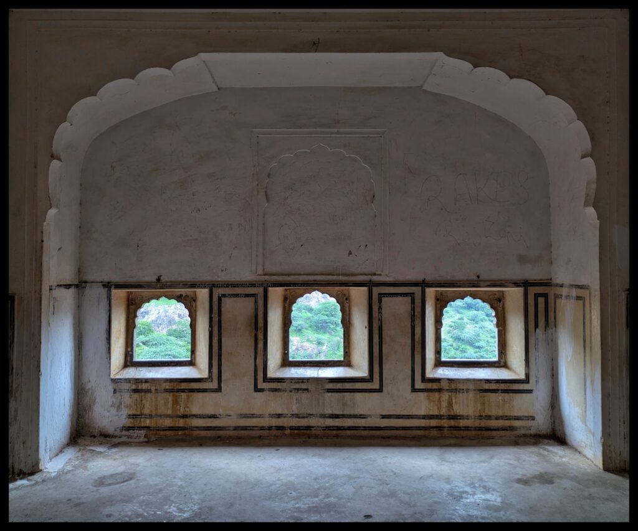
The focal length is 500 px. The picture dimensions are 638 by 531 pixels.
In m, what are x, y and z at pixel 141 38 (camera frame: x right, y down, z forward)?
(-1.13, -1.45, 3.18)

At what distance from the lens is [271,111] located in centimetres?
377

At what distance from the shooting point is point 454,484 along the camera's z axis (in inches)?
116

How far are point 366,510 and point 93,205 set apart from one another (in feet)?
9.34

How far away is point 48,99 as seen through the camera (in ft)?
10.4

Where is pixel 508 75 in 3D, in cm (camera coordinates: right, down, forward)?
(122, -122, 320)

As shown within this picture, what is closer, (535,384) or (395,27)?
(395,27)

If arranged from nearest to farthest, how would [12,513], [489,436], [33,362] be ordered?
[12,513], [33,362], [489,436]

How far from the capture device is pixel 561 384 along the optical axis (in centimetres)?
365

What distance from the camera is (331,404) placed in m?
3.73

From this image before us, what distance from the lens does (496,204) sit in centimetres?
377

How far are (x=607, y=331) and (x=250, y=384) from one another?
96.9 inches

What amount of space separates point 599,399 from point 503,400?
0.70m

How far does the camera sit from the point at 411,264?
12.3ft

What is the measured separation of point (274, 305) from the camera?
3863 mm

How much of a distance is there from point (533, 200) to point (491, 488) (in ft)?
6.91

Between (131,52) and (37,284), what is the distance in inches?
62.6

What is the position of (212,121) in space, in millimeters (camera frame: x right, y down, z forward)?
(-808, -1095, 3775)

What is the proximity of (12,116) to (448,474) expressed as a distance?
354 cm

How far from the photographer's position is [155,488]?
2900 mm

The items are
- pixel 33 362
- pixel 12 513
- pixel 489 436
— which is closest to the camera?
pixel 12 513

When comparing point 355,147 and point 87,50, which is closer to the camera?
point 87,50

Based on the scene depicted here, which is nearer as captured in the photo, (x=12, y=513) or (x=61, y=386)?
(x=12, y=513)
